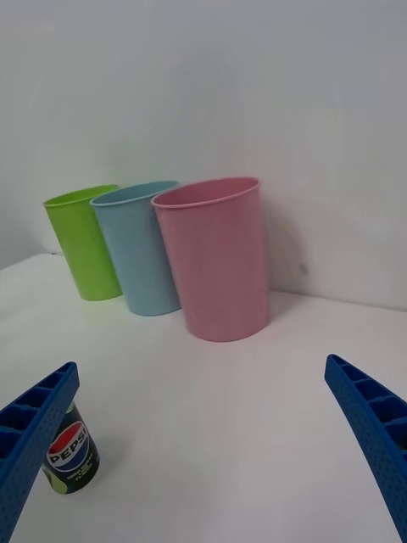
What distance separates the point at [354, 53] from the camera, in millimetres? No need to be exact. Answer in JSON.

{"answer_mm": 403}

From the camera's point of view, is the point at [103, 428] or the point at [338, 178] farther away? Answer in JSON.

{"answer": "point at [338, 178]"}

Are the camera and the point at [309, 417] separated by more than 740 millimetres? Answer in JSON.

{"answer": false}

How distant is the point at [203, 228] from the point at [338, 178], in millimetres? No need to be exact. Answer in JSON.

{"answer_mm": 216}

